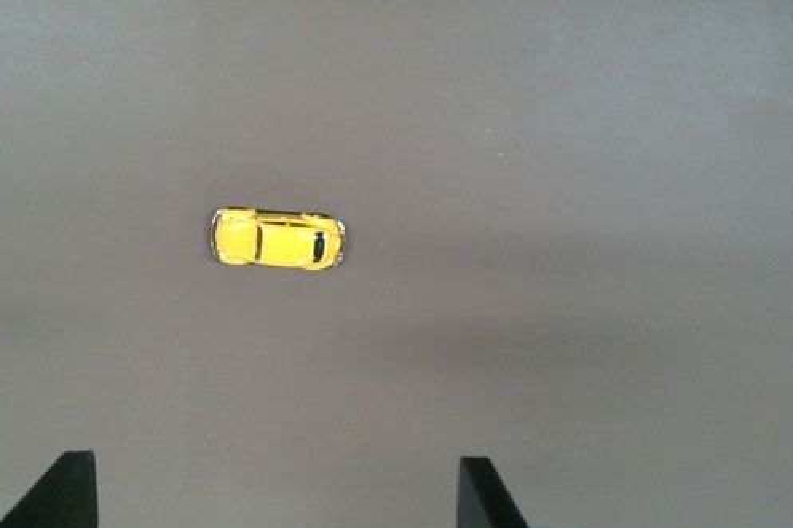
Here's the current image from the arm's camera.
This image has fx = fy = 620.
the yellow beetle car alignment move from the tool axis:
left: 4.8 centimeters, up: 2.8 centimeters
the yellow beetle car depth (from camera):
50.3 centimeters
